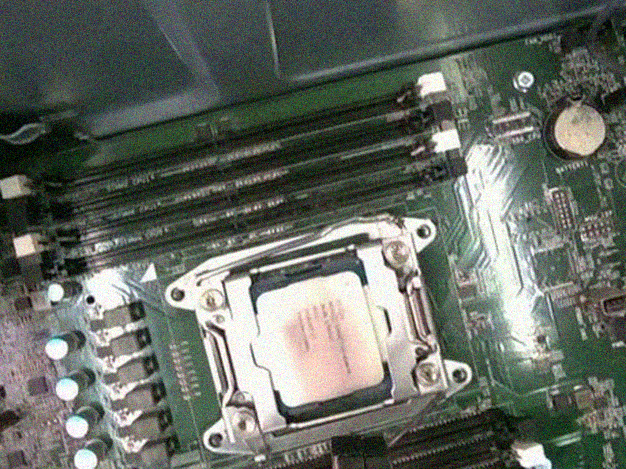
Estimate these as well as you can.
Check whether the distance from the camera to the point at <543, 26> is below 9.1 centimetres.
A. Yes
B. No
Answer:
B.
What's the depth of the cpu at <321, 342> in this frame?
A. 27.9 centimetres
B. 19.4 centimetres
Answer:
B.
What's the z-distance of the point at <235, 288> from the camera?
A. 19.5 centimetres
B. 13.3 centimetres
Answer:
A.
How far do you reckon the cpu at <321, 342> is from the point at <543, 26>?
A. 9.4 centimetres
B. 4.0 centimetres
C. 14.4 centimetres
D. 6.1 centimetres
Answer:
C.
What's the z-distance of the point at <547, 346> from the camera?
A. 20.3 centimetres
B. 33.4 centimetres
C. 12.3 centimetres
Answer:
A.
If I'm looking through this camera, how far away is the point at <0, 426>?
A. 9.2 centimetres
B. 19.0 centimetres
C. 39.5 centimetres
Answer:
B.
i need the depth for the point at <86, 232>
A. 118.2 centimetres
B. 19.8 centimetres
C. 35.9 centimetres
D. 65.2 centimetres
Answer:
B.
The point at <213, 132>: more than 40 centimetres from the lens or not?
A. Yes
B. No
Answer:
B.
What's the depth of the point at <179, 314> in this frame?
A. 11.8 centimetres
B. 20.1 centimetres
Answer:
B.
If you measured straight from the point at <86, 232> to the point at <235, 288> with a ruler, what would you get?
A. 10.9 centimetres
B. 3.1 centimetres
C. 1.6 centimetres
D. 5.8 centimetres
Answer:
D.
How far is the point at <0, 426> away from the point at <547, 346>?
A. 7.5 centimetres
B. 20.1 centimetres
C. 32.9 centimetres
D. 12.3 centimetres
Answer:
B.
